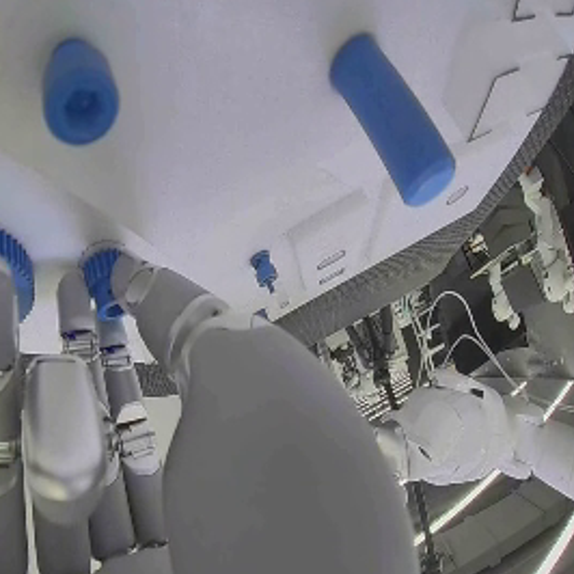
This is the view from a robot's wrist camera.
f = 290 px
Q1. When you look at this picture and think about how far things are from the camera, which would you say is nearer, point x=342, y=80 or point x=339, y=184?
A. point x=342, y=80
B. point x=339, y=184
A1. A

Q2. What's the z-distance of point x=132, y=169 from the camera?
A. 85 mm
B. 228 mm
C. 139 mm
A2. A

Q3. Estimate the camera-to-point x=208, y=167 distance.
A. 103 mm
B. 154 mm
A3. A

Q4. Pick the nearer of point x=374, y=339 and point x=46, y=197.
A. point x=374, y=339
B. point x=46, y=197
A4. B

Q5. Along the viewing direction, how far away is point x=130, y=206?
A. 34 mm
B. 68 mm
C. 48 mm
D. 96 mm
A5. D

